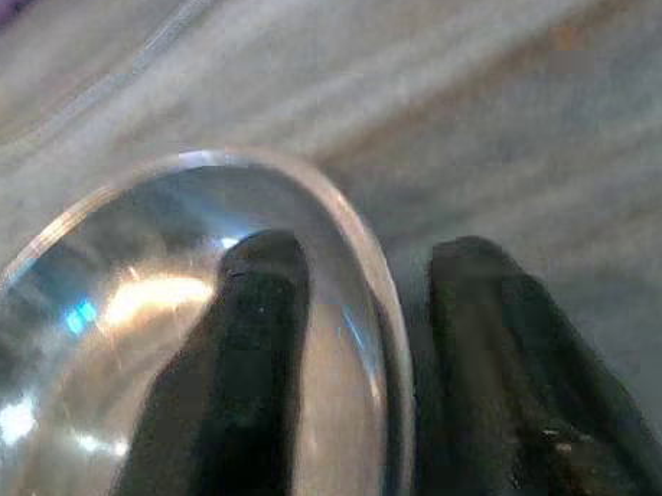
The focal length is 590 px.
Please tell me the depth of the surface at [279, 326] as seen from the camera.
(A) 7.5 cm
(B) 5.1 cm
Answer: A
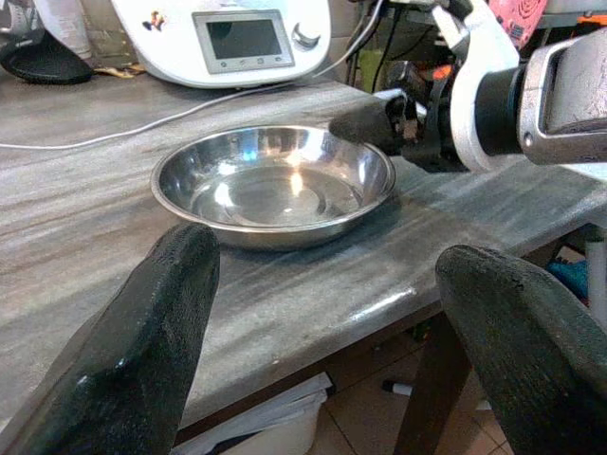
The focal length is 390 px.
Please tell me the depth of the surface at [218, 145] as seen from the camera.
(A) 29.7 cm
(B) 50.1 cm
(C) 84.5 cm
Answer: A
